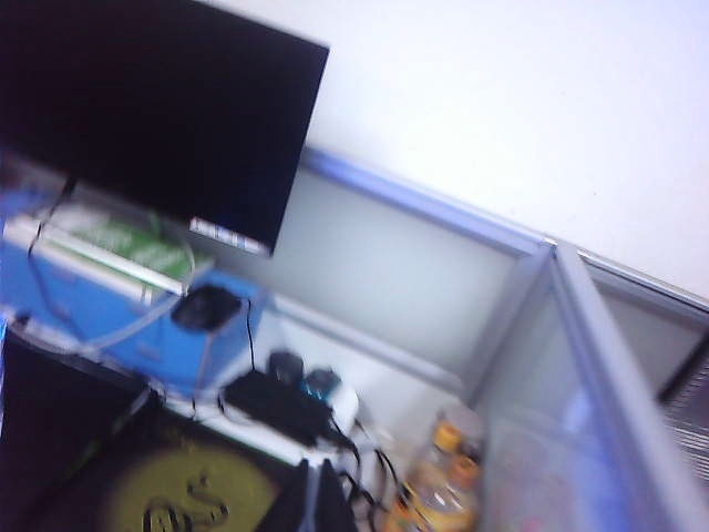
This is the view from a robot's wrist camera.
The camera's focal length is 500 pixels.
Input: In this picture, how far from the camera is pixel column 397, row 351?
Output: About 88.3 centimeters.
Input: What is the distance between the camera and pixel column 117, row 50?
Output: About 72.6 centimeters.
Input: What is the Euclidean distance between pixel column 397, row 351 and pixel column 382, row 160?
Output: About 33.2 centimeters.
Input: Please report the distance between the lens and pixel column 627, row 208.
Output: About 74.0 centimeters.
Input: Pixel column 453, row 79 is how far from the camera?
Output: About 73.5 centimeters.
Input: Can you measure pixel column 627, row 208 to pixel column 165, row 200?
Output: About 69.2 centimeters.
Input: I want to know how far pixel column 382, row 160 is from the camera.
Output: About 79.5 centimeters.
